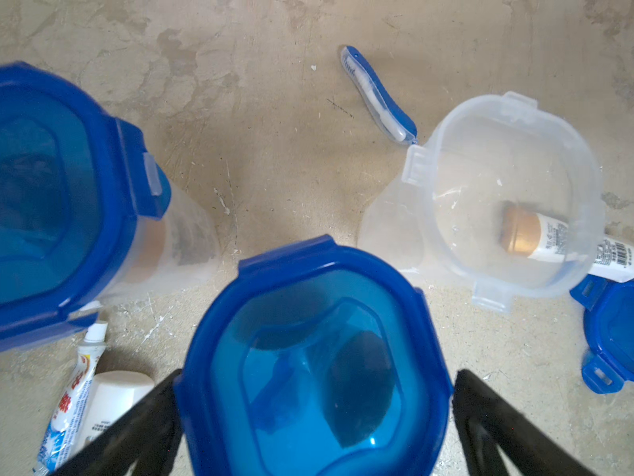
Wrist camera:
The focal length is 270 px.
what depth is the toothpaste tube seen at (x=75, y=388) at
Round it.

19 centimeters

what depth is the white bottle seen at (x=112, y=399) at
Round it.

19 centimeters

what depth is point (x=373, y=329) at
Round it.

9 centimeters

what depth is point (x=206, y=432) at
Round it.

8 centimeters

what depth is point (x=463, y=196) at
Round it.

26 centimeters

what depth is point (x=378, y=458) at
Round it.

9 centimeters

